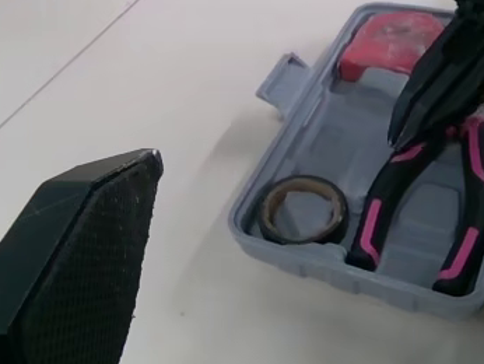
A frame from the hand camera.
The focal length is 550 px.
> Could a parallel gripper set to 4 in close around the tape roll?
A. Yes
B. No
A.
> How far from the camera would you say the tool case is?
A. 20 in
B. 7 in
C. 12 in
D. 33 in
C.
